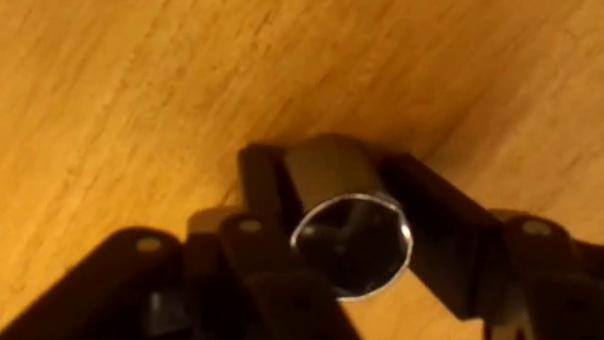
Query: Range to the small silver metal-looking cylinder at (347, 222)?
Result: Approximately 155 mm
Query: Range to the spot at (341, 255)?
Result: Approximately 156 mm
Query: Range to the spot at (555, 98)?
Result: Approximately 165 mm
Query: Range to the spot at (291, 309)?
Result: Approximately 97 mm
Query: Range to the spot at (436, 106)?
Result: Approximately 166 mm
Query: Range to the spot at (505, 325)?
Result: Approximately 114 mm
